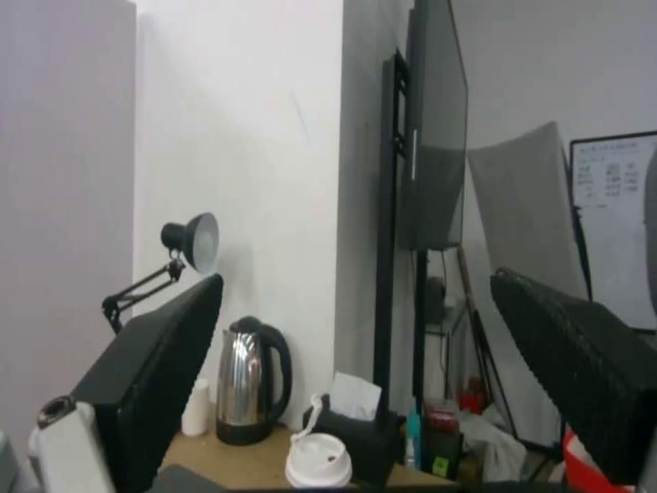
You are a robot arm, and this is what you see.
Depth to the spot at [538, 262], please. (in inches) 60.9
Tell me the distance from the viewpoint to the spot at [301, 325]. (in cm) 94.1
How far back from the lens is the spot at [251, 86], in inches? 39.7
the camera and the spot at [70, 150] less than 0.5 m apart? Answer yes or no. no
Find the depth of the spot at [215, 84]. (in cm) 107.3
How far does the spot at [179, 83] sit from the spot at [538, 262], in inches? 64.1
